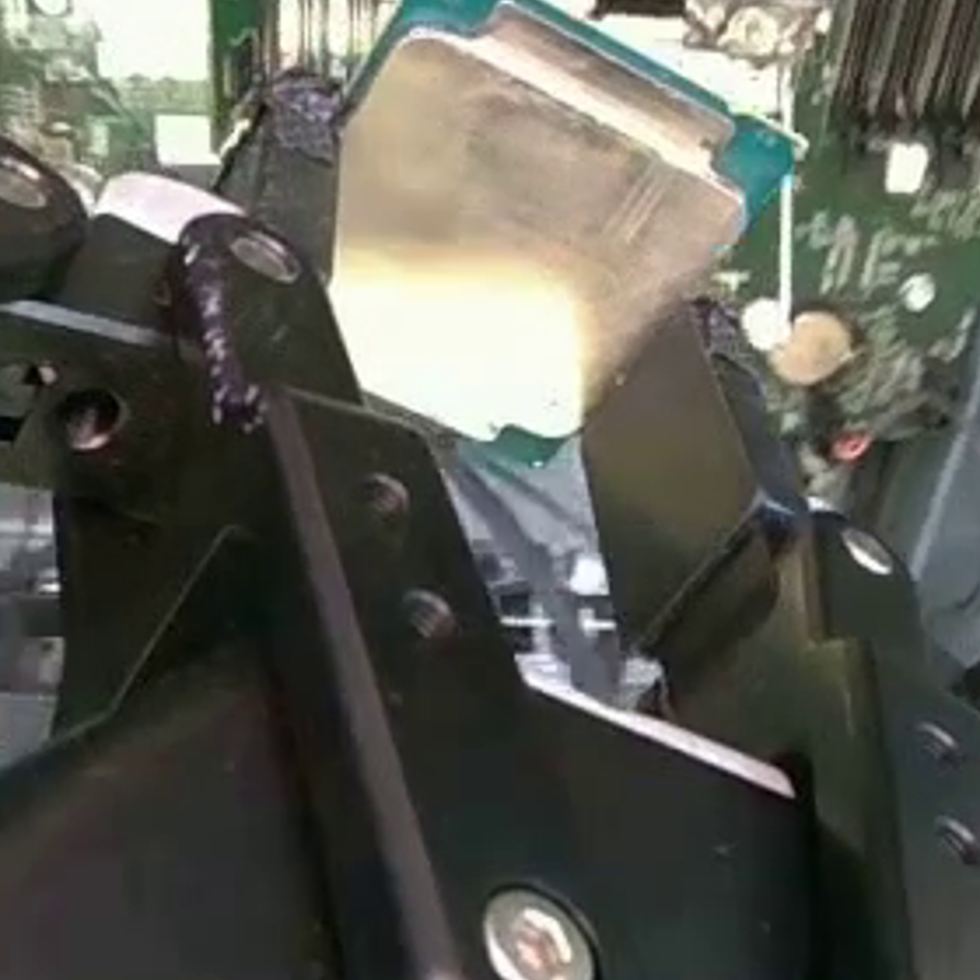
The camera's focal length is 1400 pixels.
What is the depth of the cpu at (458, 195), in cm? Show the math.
True size ≈ 4.1 cm
Endpoints: (340, 130), (665, 309)
Apparent size = √((665 − 340)² + (309 − 130)²) = 371 px
Depth = focal length × true size ÷ apparent size = 1400 × 4.1 ÷ 371 = 15.5 cm
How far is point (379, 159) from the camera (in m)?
0.139
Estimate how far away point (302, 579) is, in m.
0.077
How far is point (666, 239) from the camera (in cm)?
14.5
